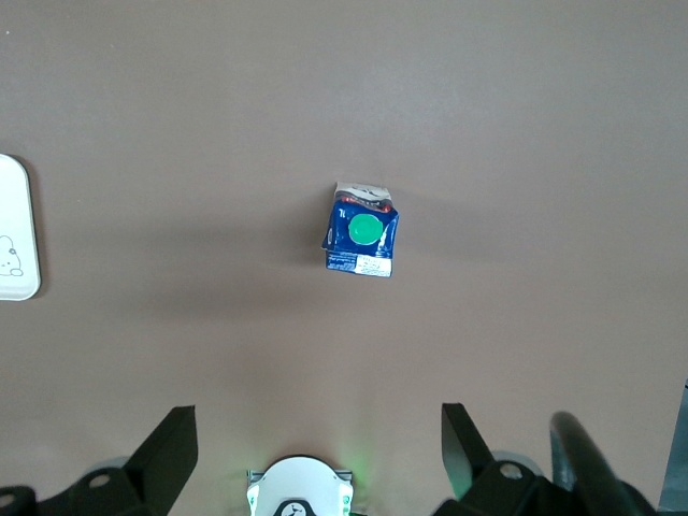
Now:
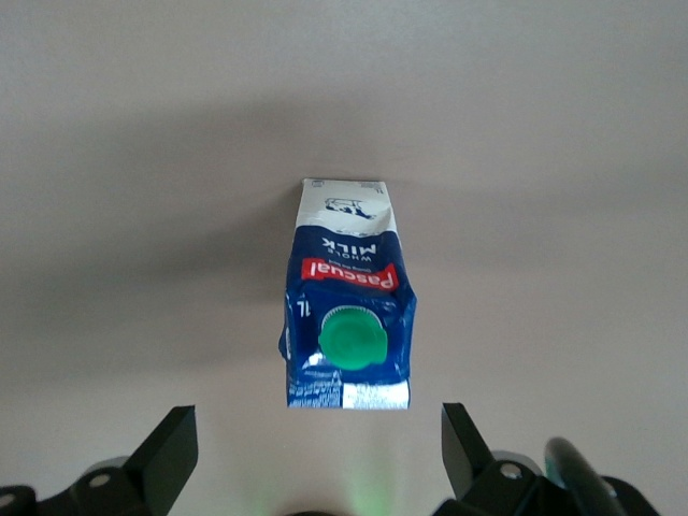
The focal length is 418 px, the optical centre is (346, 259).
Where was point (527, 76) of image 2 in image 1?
[475, 135]
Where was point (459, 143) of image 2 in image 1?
[434, 170]
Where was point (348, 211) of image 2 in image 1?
[365, 191]
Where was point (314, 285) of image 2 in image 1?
[348, 204]
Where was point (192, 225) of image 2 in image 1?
[263, 203]
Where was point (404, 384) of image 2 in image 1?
[389, 260]
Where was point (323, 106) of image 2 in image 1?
[354, 139]
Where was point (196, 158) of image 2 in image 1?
[274, 161]
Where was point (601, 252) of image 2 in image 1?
[526, 254]
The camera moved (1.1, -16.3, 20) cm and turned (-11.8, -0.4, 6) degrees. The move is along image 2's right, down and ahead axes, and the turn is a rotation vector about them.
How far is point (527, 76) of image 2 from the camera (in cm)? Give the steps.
In image 1: (475, 135)
Lens distortion: small
Corrected for the turn = (475, 135) rotated by (11.8, 0.4, -6) degrees = (471, 19)
Parallax in y = 19 - 76 = -57 px
Pixels from centre = 19 - 259 = -240 px
Depth = (focal length × move down - pixels from centre × move ahead) / parallax = (418 × (-16.3) - (-240) × 20) / (-57) = (-6813.4 - (-4800)) / (-57) = -2013.4 / (-57) = 35.3 cm
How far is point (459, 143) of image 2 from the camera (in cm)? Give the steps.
In image 1: (434, 170)
Lens distortion: small
Corrected for the turn = (434, 170) rotated by (11.8, 0.4, -6) degrees = (428, 65)
Parallax in y = 65 - 143 = -78 px
Pixels from centre = 65 - 259 = -194 px
Depth = (focal length × move down - pixels from centre × move ahead) / parallax = (418 × (-16.3) - (-194) × 20) / (-78) = (-6813.4 - (-3880)) / (-78) = -2933.4 / (-78) = 37.6 cm
